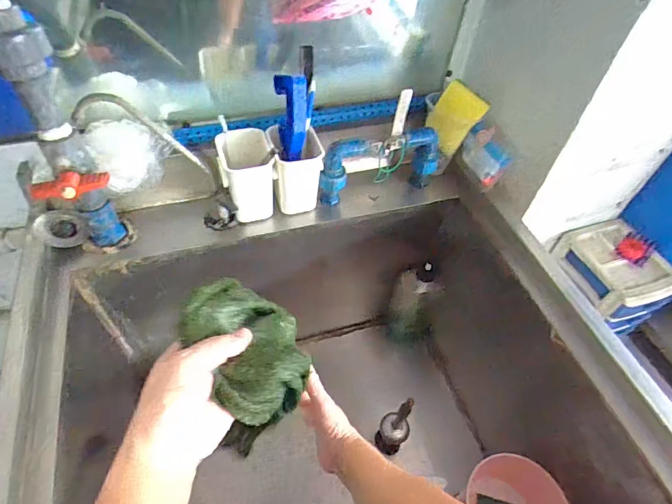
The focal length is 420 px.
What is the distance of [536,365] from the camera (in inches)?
25.39

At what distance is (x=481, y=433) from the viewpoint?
2.799ft

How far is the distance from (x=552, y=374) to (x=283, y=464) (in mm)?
512

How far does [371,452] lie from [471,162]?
0.498 meters

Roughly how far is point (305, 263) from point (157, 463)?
0.665m

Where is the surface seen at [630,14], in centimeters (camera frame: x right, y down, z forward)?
(32.1, -25.9, 46.1)

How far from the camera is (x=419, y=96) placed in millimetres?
776

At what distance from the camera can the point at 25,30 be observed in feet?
1.459

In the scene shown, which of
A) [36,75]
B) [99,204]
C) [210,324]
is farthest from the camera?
[99,204]

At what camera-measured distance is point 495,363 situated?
762 millimetres

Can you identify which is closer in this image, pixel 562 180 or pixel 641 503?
pixel 641 503

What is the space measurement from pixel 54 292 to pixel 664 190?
1111 mm

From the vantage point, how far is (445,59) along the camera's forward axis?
73.2cm

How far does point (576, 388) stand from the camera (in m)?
0.562

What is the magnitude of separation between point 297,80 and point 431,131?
243mm

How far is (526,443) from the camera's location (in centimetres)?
73.0

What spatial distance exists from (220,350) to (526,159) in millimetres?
561

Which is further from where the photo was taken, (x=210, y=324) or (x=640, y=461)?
(x=640, y=461)

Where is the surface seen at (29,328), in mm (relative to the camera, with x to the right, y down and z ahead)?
(-364, 91, 500)

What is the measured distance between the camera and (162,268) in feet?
2.277

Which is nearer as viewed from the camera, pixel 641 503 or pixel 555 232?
pixel 641 503

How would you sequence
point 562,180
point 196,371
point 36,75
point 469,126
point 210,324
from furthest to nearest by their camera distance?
point 562,180
point 469,126
point 36,75
point 210,324
point 196,371

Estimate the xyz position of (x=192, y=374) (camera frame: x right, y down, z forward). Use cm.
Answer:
(-10.4, 8.9, 30.7)
